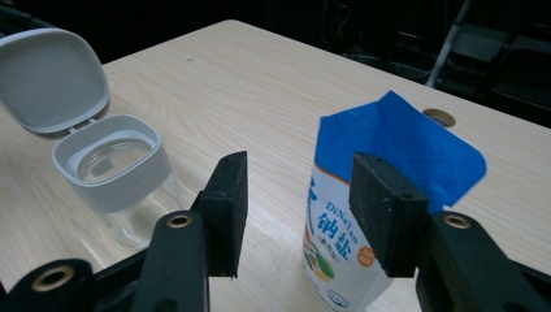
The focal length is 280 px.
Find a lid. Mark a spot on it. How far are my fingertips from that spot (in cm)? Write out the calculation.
Where the fingertips would meet: at (297, 172), depth ≈ 11.2 cm
Lid: at (53, 89), depth ≈ 22.8 cm
Ahead = object depth − fingertip depth = 22.8 − 11.2 = 11.6 cm
Right of the fingertips ≈ -18.9 cm
Down from the fingertips ≈ -6.1 cm
Total distance = √(ahead² + right² + down²) = √(11.6² + (-18.9)² + (-6.1)²) = 23.0 cm
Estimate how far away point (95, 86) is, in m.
0.251
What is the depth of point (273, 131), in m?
0.404
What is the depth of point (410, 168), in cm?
11.5
